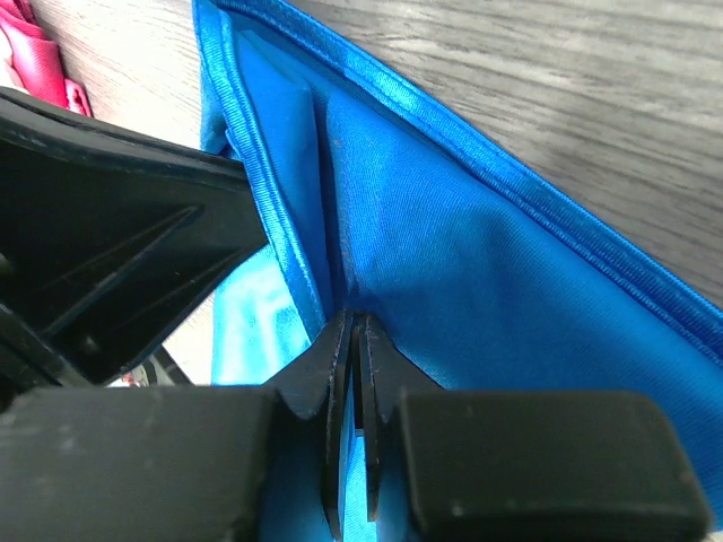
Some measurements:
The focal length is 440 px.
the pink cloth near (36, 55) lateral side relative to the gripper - left
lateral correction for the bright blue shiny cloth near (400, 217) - 1.2 cm right
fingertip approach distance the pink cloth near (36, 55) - 21.1 cm
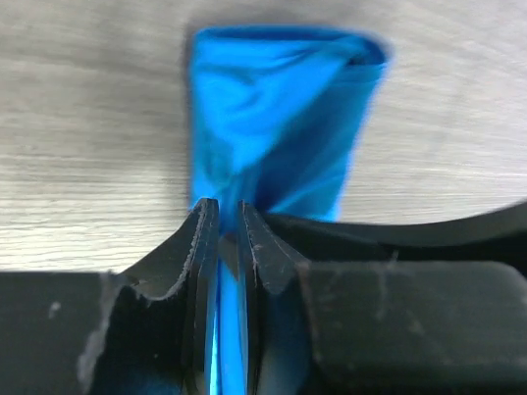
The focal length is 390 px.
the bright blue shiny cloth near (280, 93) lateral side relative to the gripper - right
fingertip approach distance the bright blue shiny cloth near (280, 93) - 4.7 cm
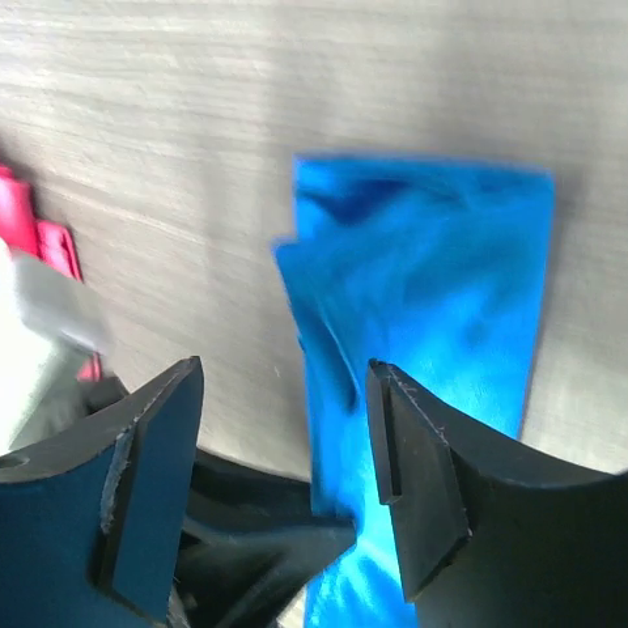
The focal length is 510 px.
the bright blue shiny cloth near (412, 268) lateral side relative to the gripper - right
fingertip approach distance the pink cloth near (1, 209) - 15.4 cm
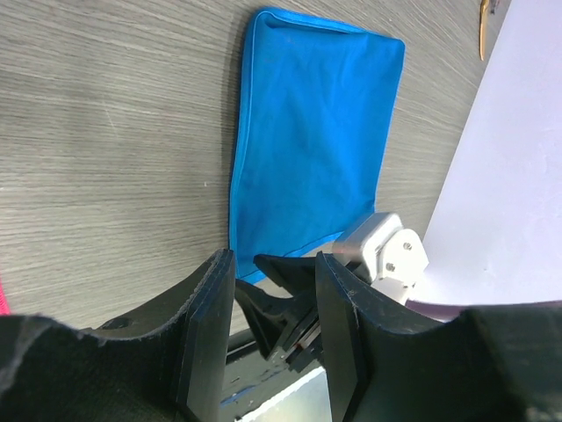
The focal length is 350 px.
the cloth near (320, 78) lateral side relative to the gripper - right
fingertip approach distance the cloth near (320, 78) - 23.3 cm
